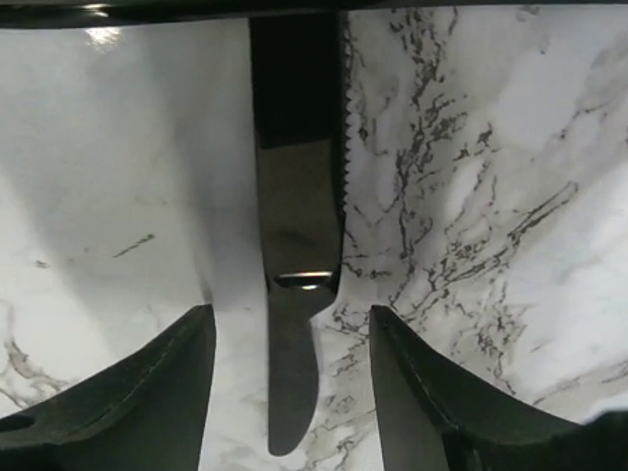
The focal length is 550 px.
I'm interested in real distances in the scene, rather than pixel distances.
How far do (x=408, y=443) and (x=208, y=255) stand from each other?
72mm

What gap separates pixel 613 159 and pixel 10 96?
12.8 cm

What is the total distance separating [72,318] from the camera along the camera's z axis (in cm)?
15.5

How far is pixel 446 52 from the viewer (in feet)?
0.339

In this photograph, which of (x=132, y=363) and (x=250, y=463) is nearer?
(x=132, y=363)

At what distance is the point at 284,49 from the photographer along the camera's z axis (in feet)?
0.326

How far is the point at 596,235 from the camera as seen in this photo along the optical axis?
0.144 m

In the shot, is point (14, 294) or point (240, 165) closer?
point (240, 165)

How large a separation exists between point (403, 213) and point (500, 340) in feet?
0.236

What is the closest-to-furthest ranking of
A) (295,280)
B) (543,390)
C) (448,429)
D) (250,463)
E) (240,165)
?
(448,429) → (240,165) → (295,280) → (543,390) → (250,463)

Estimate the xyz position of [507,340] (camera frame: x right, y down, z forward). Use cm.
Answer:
(6.3, 3.4, 17.9)

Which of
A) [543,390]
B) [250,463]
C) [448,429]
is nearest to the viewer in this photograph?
[448,429]

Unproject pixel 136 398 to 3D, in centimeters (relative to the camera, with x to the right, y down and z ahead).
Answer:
(-2.8, 2.5, 8.5)

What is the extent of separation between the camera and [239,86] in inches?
4.16

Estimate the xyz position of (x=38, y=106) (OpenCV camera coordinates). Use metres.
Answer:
(-0.053, -0.025, 0.106)

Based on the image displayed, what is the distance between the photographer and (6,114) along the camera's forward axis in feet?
0.349

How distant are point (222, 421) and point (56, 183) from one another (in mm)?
122

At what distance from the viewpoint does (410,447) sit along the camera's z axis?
8.5 centimetres

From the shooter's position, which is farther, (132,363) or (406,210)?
(406,210)

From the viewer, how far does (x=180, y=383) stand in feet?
0.356

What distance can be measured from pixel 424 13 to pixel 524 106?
3.1 cm

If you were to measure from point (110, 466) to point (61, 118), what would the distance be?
2.68 inches

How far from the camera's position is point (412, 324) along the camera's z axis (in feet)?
0.552
